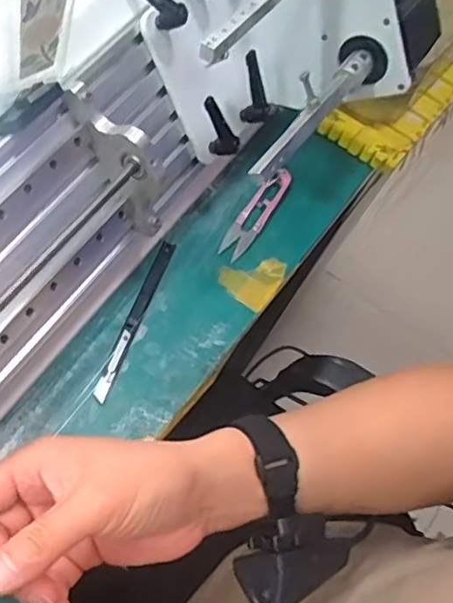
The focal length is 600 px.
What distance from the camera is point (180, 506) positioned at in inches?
11.80

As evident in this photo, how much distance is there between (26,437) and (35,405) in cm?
2.5

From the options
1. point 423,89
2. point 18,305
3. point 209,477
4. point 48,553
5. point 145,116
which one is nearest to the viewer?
point 48,553

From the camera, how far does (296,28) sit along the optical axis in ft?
1.572

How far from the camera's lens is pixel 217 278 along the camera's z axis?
499mm

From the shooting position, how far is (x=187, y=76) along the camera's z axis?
469mm

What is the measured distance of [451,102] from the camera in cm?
63.1

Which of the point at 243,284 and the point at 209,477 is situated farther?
the point at 243,284

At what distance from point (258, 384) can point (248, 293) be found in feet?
0.690

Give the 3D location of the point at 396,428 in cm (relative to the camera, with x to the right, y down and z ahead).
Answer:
(9.7, 7.8, 38.0)

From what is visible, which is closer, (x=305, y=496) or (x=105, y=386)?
(x=305, y=496)

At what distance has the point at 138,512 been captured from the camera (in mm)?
285

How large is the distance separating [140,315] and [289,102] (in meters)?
0.213

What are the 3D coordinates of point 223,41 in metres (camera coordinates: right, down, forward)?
(-0.005, -0.141, 0.355)

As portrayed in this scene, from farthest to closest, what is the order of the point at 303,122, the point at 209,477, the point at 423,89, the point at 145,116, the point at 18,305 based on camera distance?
the point at 423,89, the point at 145,116, the point at 303,122, the point at 18,305, the point at 209,477

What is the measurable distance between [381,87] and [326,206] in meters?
0.117

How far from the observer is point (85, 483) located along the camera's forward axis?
285 mm

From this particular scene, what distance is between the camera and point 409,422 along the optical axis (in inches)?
15.03

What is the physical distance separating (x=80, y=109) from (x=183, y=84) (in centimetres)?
10.5

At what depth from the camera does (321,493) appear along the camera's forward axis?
14.66 inches

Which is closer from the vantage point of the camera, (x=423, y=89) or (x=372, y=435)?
(x=372, y=435)

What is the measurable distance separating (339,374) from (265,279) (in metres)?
0.143

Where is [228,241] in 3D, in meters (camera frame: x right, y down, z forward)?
(-0.003, -0.046, 0.513)
